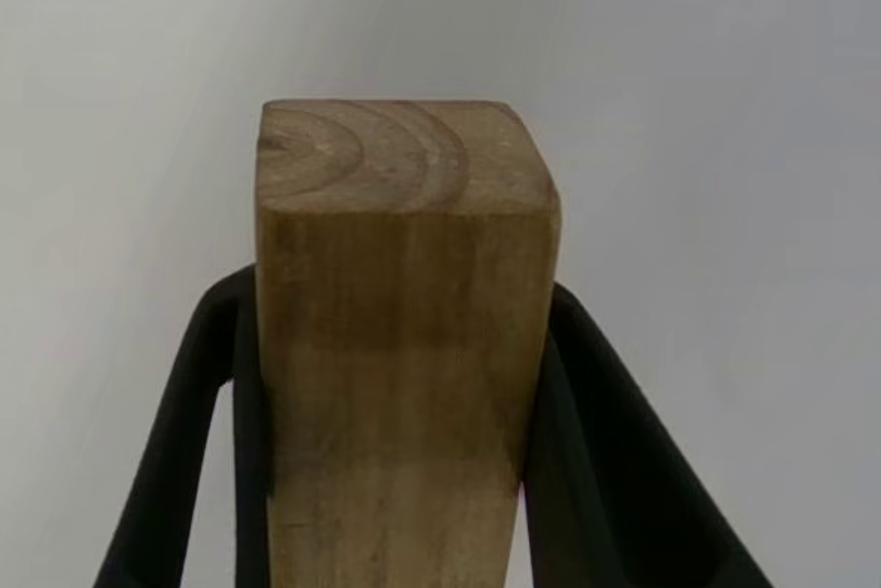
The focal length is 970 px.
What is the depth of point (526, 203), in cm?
9.6
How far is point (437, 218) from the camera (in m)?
0.096
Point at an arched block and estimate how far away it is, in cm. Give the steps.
Pixel: (398, 358)
Endpoints: (263, 370), (538, 370)
Span in the image = 538 - 263 = 275 px
Physical span ≈ 3.0 cm
Distance = focal length × physical span / span in the image = 970 × 3.0 / 275 = 10.6 cm
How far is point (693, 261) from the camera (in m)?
0.241
